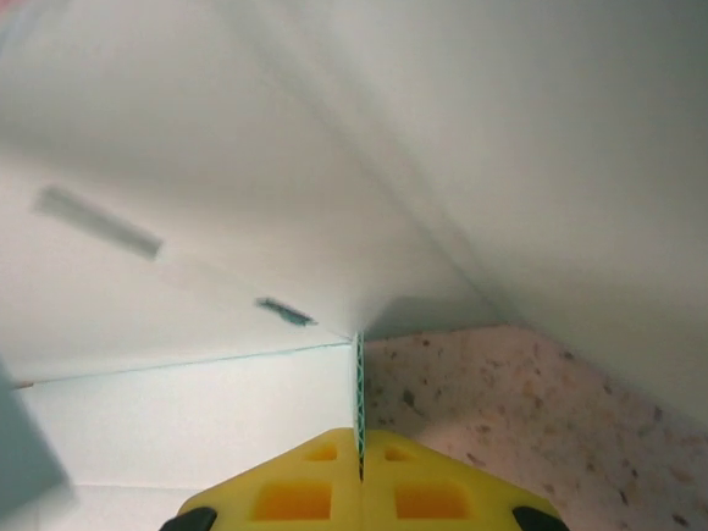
- straight-line distance the surface at column 592, row 524 to the surface at column 621, row 265: 5.4 centimeters
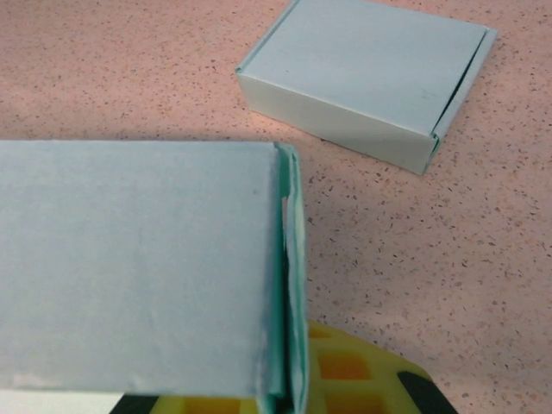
- straight-line distance the surface at column 141, row 38 to the surface at column 361, row 297: 34.2 centimeters
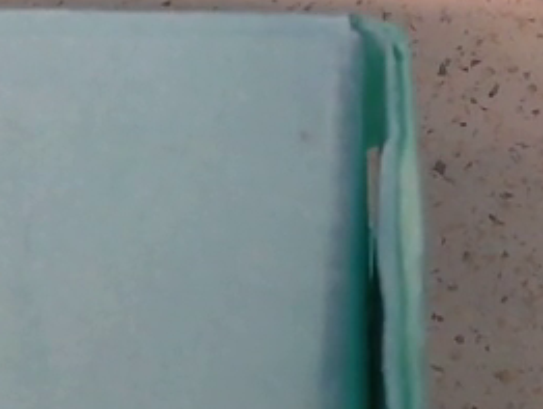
- straight-line distance the surface at column 475, row 142 to the surface at column 459, row 34: 3.6 centimeters
